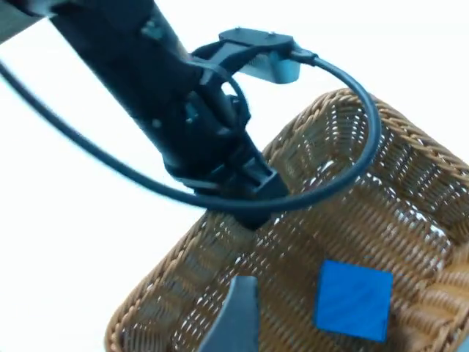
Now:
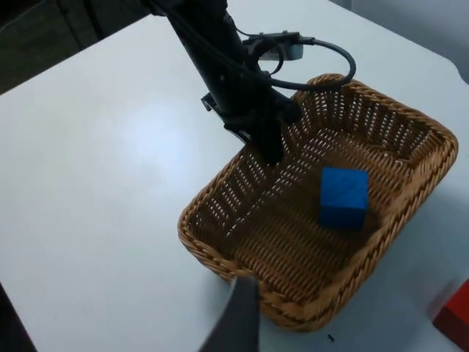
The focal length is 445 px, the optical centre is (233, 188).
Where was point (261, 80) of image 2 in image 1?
moved
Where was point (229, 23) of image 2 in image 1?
moved
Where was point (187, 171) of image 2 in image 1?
hidden
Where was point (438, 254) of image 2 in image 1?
out of view
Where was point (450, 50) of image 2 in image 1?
out of view
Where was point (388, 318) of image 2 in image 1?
out of view
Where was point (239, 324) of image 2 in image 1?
on the gripper
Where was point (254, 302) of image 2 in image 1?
on the gripper
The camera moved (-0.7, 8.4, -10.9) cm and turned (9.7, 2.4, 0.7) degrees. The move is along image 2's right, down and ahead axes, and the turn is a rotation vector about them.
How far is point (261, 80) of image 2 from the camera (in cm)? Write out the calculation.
Same point in image 1: it moved, so can't triangulate
Estimated depth ≈ 45.4 cm
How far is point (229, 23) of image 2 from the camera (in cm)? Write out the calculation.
Same point in image 1: it moved, so can't triangulate
Estimated depth ≈ 42.7 cm
